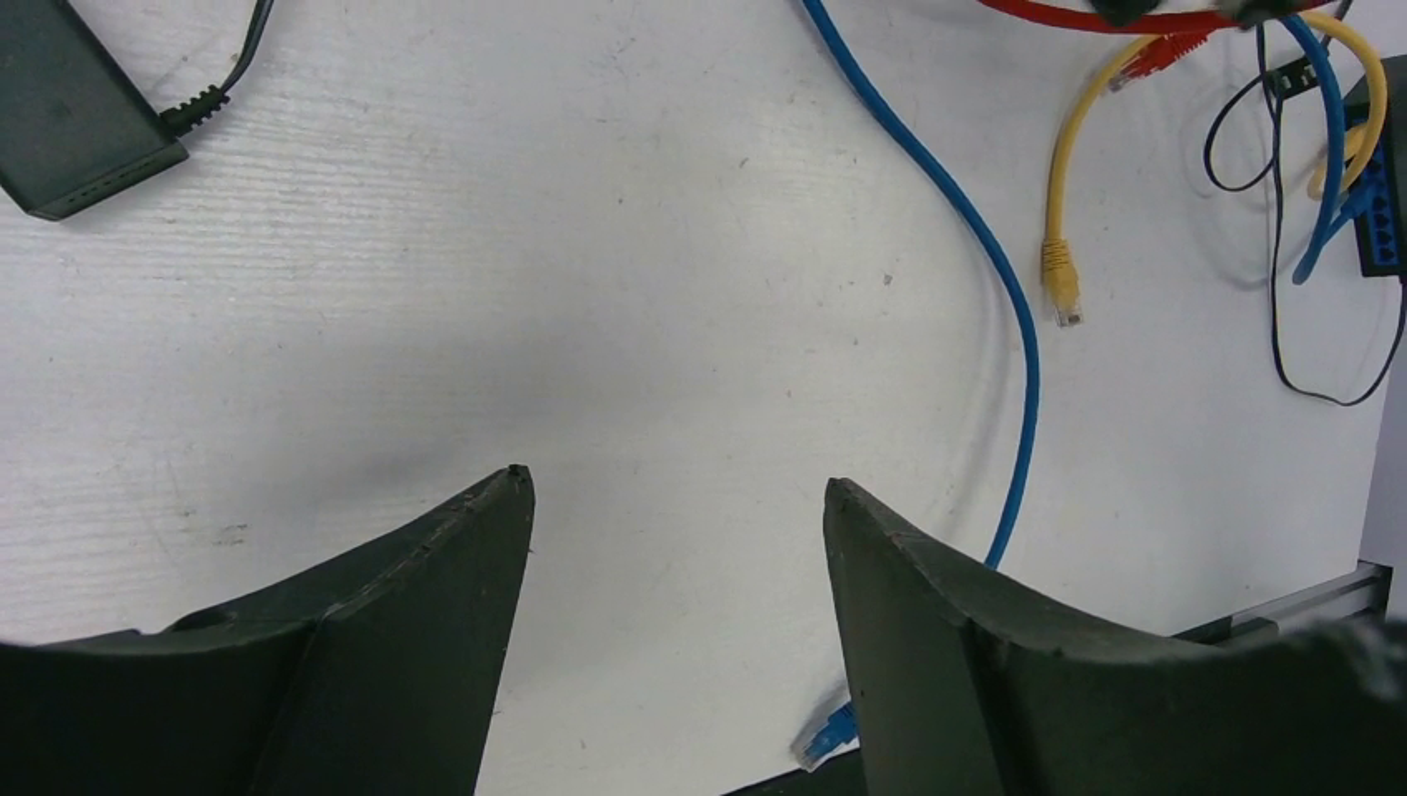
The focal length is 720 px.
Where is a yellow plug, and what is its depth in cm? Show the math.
Position in the image: (1057, 266)
Opposite edges: (1054, 240), (1067, 325)
Span in the image = √((1067 − 1054)² + (325 − 240)²) = 86 px
True span ≈ 4.5 cm
Depth = focal length × true span / span in the image = 720 × 4.5 / 86 = 37.7 cm
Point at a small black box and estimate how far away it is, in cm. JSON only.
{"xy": [90, 141], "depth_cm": 16.0}
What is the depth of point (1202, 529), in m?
0.476
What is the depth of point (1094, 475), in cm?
40.7
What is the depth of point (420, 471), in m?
0.228
